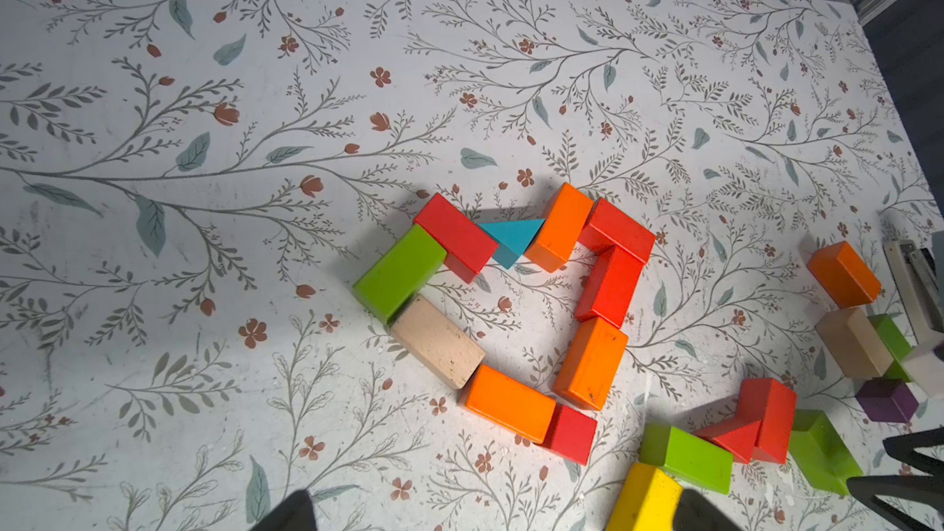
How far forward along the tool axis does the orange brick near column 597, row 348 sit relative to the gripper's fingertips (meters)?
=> Roughly 0.166 m.
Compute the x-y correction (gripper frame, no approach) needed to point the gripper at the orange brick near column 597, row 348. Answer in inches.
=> 3.1 in to the right and 2.6 in down.
